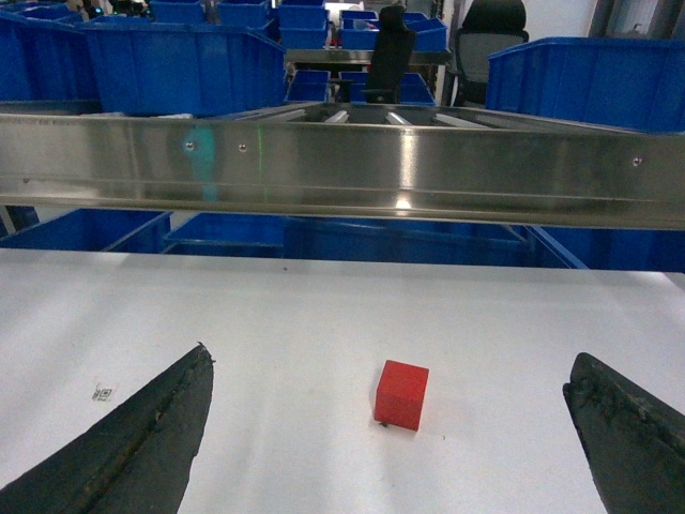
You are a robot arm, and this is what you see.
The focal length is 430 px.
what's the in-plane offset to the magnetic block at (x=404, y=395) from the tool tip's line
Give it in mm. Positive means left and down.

[-28, 175]

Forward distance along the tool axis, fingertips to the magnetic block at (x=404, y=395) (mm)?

153

